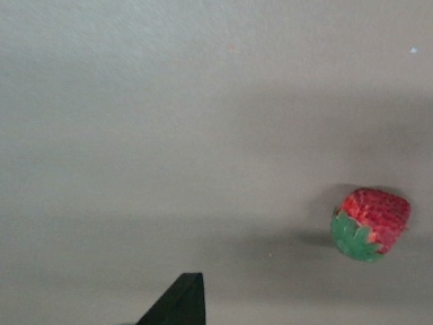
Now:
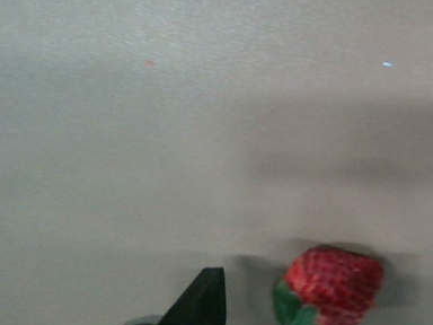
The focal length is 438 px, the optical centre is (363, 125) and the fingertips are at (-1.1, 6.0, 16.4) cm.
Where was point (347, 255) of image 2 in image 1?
[386, 193]
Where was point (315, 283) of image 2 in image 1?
[367, 211]
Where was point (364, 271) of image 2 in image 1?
[399, 204]
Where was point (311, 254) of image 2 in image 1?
[360, 192]
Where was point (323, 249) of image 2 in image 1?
[367, 189]
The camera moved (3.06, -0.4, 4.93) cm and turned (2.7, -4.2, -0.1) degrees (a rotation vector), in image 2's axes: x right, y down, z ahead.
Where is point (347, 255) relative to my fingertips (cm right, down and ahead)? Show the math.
Same point in image 1: (386, 193)
Lens distortion: small
With the camera's turn undone = (386, 193) rotated by (-2.7, 4.2, 0.1) degrees = (419, 215)
Disparity in x = 419 - 347 = 72 px
Pixels from centre = 419 - 363 = 56 px
Depth = (focal length * move right - pixels from centre * move ahead) / disparity = (438 * 3.06 - 56 * 4.93) / 72 = (1340.28 - 276.08) / 72 = 1064.2 / 72 = 14.8 cm
Right of the camera = (x - centre x) * depth / focal length = (347 - 363) * 14.8 / 438 = -0.5 cm
Down from the camera = (y - centre y) * depth / focal length = (255 - 125) * 14.8 / 438 = 4.4 cm
From the fingertips = (right, down, depth) - fingertips = (-0.5, 4.4, 14.8) - (-1.1, 6.0, 16.4) = (0.6, -1.6, -1.6) cm
Between the fingers? maybe
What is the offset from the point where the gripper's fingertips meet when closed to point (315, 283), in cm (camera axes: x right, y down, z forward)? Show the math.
Same point in image 1: (367, 211)
Lens distortion: small
With the camera's turn undone = (367, 211) rotated by (-2.7, 4.2, 0.1) degrees = (399, 233)
Disparity in x = 399 - 315 = 84 px
Pixels from centre = 399 - 363 = 36 px
Depth = (focal length * move right - pixels from centre * move ahead) / disparity = (438 * 3.06 - 36 * 4.93) / 84 = (1340.28 - 177.48) / 84 = 1162.8 / 84 = 13.8 cm
Right of the camera = (x - centre x) * depth / focal length = (315 - 363) * 13.8 / 438 = -1.5 cm
Down from the camera = (y - centre y) * depth / focal length = (283 - 125) * 13.8 / 438 = 5.0 cm
From the fingertips = (right, down, depth) - fingertips = (-1.5, 5.0, 13.8) - (-1.1, 6.0, 16.4) = (-0.4, -1.0, -2.6) cm
Between the fingers? maybe
